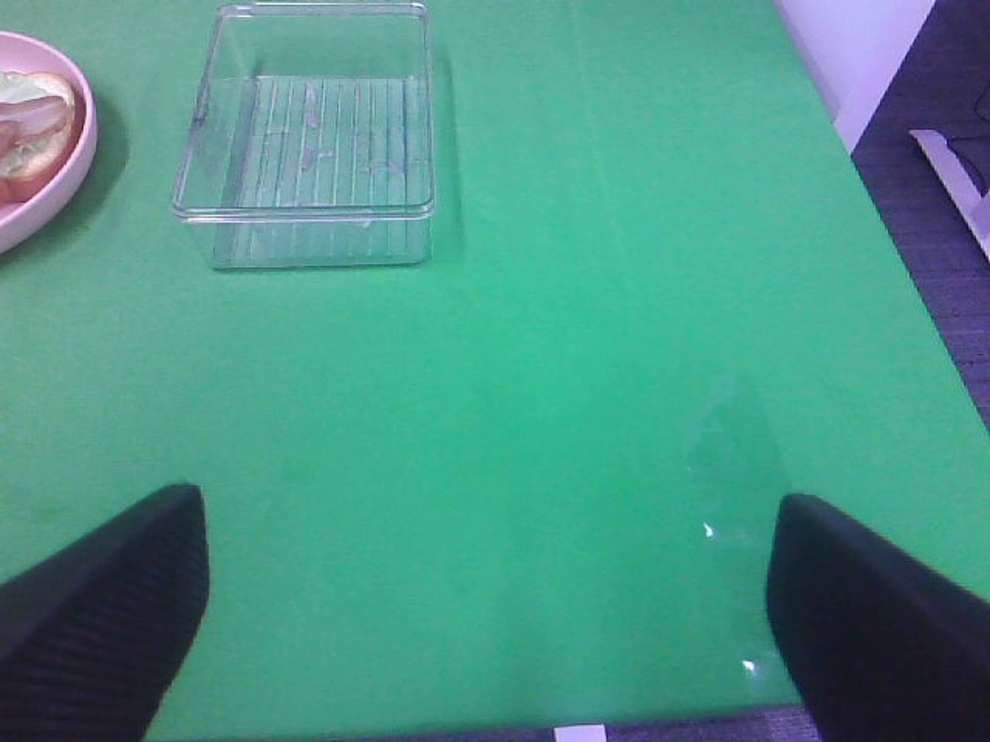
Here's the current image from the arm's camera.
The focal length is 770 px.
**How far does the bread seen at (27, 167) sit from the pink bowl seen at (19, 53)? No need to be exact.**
10 centimetres

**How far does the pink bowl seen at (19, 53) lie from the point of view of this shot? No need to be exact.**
48 centimetres

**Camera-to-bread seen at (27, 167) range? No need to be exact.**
43 centimetres

